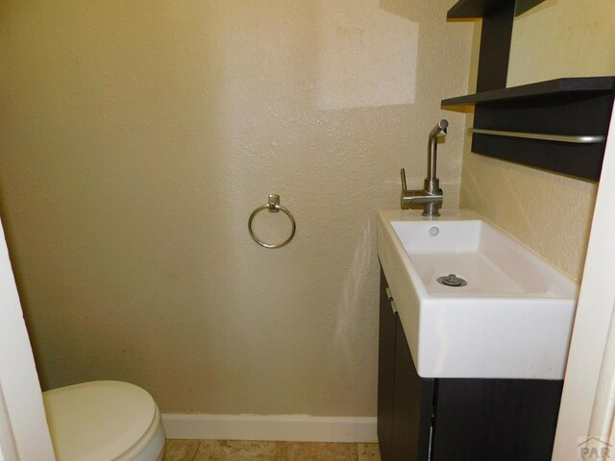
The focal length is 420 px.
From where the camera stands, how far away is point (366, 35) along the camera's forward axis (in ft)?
4.59

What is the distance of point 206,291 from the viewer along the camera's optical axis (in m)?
1.66

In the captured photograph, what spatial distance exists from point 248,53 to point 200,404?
143cm

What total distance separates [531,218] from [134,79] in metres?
1.33

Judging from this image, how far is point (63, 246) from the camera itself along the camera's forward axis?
1.64m

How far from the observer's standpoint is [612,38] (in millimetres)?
747

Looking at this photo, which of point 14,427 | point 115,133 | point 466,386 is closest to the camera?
point 14,427

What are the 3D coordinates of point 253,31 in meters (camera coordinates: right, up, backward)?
(-0.18, 0.67, -1.41)

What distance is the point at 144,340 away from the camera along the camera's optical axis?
5.67 feet

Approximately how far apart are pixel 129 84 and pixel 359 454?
1.67 m

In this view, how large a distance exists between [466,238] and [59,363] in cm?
170

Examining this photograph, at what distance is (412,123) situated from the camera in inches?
57.8

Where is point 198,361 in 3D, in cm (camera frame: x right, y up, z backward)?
(-45, -55, -174)

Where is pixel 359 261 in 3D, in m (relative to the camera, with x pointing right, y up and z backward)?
(0.20, -0.12, -1.60)

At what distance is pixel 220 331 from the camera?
1701 millimetres

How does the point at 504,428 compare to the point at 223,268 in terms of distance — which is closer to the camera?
the point at 504,428

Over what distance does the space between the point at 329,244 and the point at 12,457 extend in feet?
3.98

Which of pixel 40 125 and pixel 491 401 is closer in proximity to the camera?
pixel 491 401

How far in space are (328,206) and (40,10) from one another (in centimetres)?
119

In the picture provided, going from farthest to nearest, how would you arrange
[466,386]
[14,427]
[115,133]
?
1. [115,133]
2. [466,386]
3. [14,427]

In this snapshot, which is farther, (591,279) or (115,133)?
(115,133)

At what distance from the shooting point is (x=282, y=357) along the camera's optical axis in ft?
5.65

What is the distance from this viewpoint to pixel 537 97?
0.90 meters
